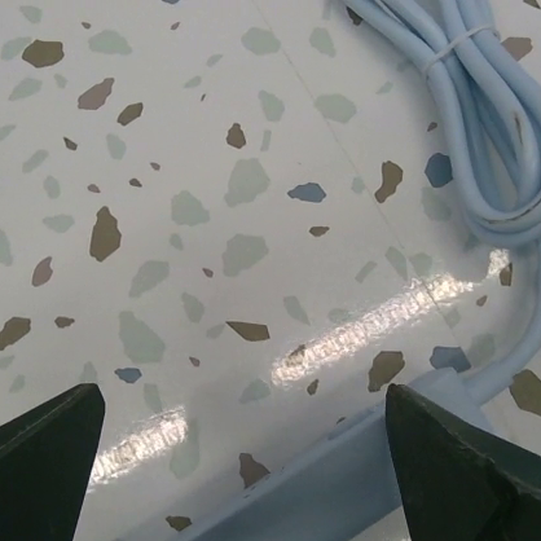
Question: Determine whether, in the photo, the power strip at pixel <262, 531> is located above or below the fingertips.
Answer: below

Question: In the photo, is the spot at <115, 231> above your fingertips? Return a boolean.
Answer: true

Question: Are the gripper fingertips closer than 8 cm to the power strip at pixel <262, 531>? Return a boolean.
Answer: true

